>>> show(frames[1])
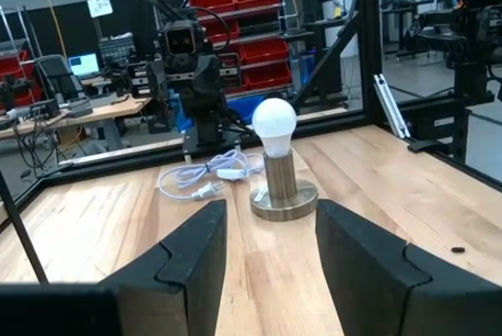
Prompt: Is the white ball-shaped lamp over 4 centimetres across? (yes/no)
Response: yes

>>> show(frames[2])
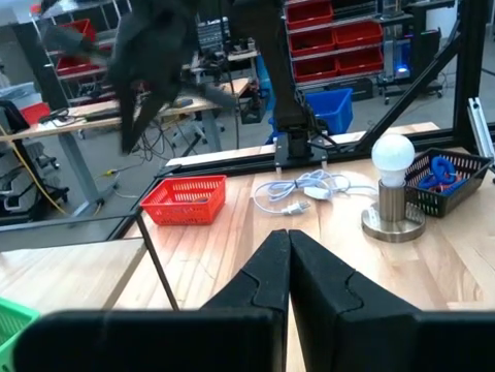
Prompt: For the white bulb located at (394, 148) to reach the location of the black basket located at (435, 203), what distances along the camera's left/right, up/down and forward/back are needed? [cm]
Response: 8.6 centimetres to the right, 8.0 centimetres down and 5.1 centimetres forward

